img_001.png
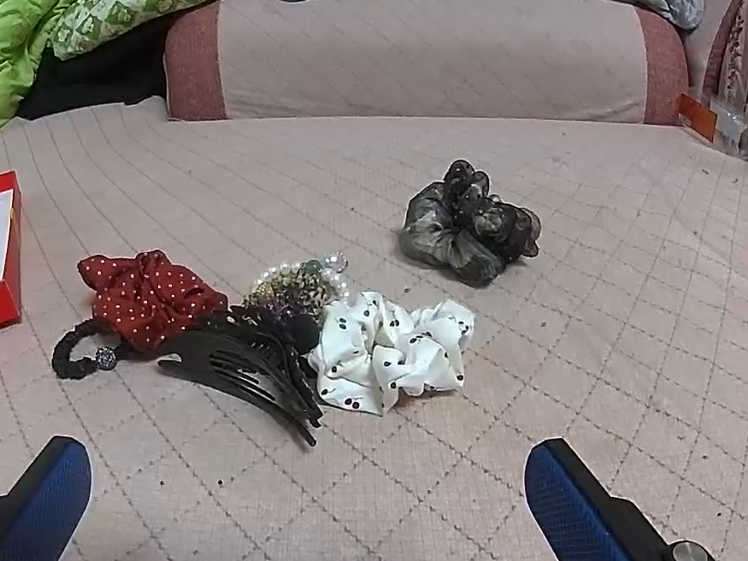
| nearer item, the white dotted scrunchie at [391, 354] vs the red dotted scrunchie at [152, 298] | The white dotted scrunchie |
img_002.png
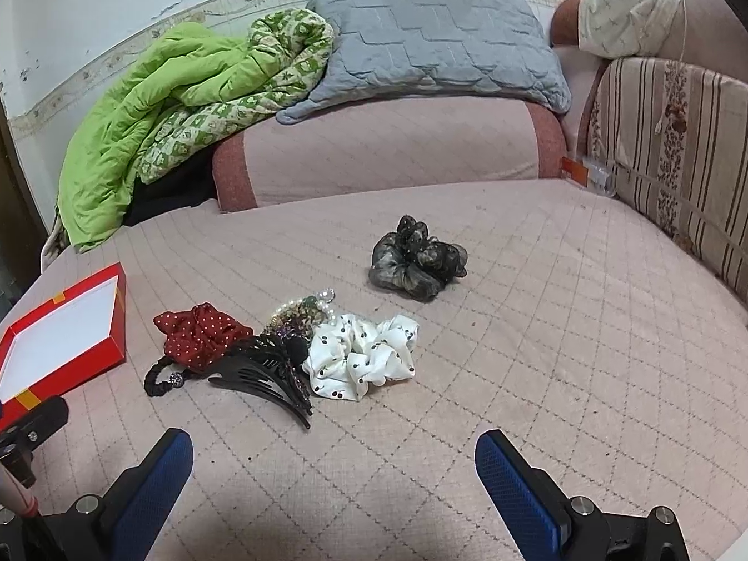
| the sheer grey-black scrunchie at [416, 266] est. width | 3 inches |
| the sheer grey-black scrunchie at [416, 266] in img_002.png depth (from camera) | 13 inches |
